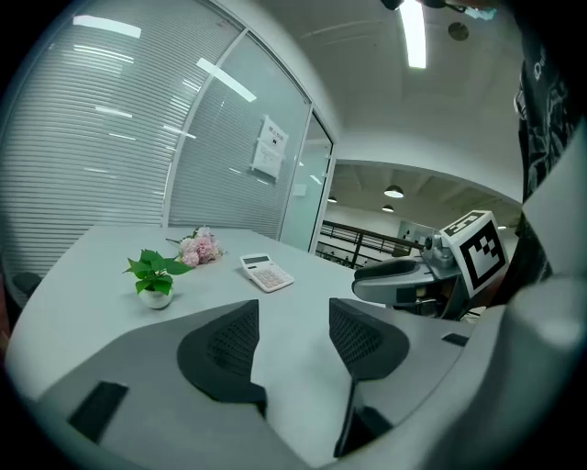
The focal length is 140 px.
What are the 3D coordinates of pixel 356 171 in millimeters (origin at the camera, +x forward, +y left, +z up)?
(3929, -1993, 2016)

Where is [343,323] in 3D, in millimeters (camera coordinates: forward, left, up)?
(73, -30, -54)

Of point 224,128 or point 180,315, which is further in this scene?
point 224,128

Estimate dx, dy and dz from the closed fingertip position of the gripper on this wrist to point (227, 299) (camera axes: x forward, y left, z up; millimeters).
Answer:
(156, 150, -86)

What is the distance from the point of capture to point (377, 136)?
2.046 m

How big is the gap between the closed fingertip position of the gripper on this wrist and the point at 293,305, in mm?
223

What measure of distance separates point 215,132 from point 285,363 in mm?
1138

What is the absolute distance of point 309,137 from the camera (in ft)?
5.578

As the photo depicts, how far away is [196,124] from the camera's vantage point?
601 mm

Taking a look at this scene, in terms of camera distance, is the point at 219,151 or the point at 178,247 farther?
the point at 219,151

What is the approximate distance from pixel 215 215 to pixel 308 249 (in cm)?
186.5

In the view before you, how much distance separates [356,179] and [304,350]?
195.04 inches

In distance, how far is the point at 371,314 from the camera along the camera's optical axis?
0.197ft

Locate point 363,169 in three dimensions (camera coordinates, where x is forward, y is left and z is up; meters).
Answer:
(3.763, -2.167, 2.021)

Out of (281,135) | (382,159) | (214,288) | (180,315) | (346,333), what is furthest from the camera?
(382,159)

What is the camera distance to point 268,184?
4.112 ft

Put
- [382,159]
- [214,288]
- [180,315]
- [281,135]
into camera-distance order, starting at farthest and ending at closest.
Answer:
[382,159] > [281,135] > [214,288] > [180,315]

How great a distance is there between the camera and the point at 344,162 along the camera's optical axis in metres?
2.457

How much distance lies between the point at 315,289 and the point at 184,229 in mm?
797

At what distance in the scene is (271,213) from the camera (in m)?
1.390

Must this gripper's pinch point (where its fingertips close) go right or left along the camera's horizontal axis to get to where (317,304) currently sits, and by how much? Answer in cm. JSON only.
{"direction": "right", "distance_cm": 5.4}

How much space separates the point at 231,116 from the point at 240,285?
109.9cm

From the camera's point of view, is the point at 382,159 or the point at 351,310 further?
the point at 382,159

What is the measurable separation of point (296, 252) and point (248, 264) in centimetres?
40.0

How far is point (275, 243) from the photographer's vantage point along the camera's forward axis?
88.3cm

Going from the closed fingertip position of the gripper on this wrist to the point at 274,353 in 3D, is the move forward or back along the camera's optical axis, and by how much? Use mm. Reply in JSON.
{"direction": "forward", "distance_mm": 59}

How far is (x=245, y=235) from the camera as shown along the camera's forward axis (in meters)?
0.920
